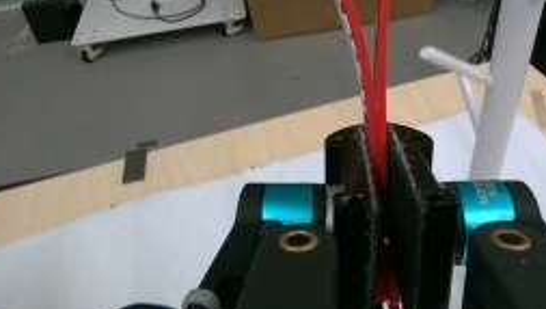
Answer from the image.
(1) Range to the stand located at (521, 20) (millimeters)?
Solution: 221
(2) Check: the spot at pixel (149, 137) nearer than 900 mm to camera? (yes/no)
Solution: No
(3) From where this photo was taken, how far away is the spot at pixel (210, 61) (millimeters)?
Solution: 1761
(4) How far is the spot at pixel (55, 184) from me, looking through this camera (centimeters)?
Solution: 48.0
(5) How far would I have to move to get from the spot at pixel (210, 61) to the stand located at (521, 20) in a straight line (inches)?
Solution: 63.1
